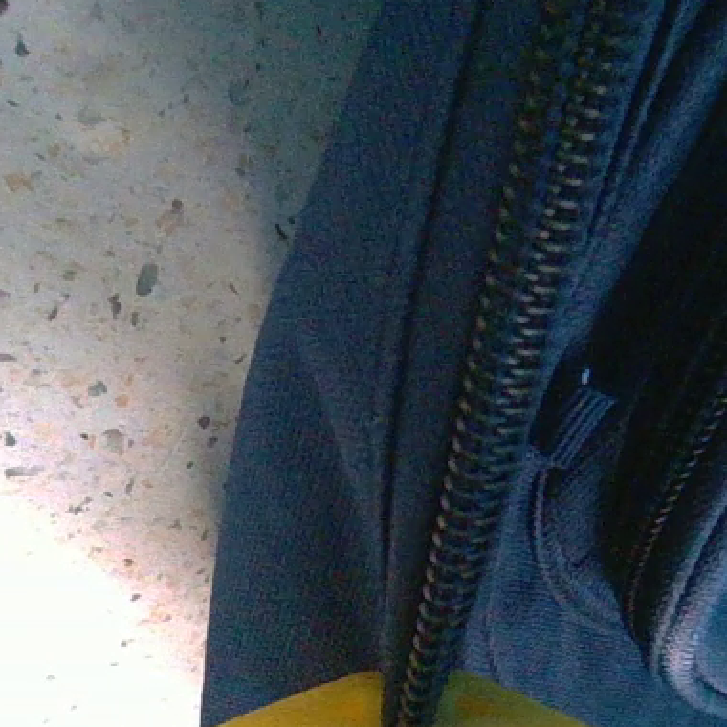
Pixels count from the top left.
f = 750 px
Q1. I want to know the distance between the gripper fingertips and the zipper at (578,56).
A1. 74 millimetres away.

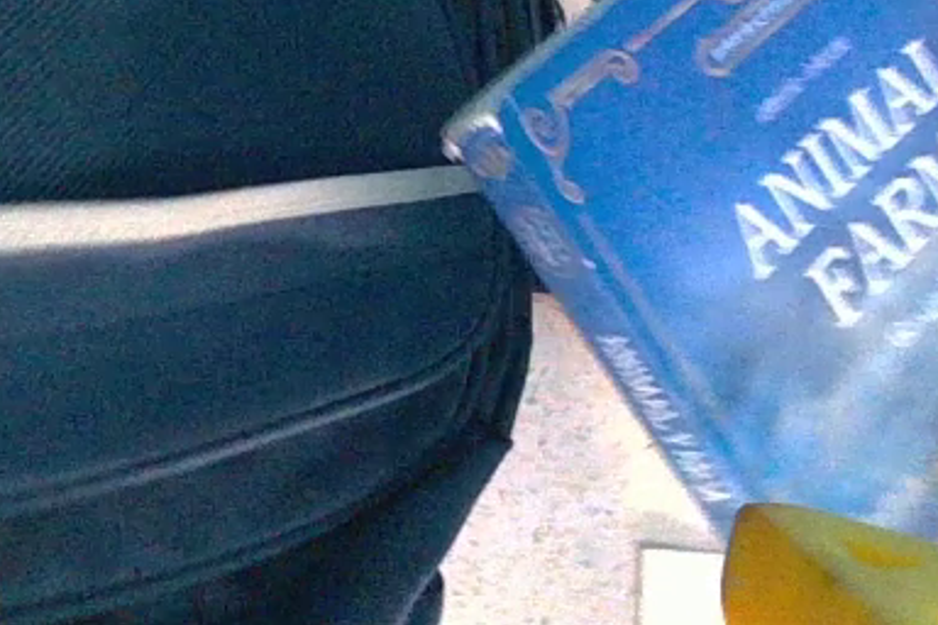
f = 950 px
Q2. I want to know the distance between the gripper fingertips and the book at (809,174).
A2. 133 millimetres away.

